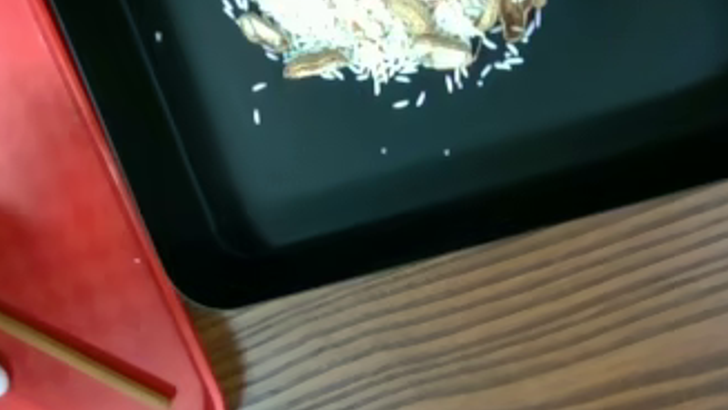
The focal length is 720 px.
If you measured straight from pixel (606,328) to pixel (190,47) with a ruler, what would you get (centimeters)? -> Close to 22 centimeters.
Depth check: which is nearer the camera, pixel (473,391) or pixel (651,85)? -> Pixel (651,85) is closer.
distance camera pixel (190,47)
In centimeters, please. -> That's 30 centimeters.
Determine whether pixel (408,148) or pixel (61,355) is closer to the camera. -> Pixel (408,148) is closer to the camera.
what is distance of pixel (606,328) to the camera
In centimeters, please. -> The depth is 32 centimeters.
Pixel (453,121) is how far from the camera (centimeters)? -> Looks like 30 centimeters.
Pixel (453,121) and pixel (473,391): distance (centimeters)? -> Close to 13 centimeters.
